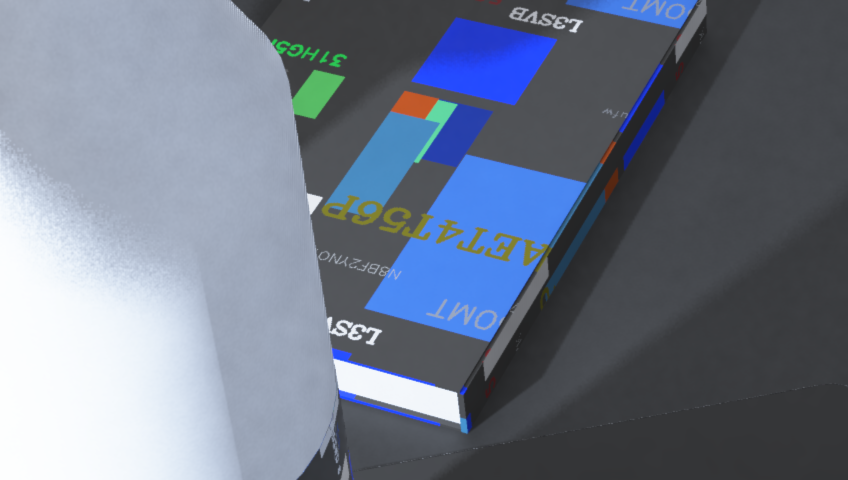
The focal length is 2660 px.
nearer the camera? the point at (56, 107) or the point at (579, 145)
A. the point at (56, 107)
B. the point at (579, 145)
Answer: A.
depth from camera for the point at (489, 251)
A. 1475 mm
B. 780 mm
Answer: B.
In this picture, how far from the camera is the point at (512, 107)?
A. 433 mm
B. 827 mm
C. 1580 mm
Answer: B.
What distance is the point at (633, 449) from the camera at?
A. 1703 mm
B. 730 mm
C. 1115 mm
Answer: B.
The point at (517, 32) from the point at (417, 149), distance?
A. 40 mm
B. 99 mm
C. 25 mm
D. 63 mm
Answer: D.
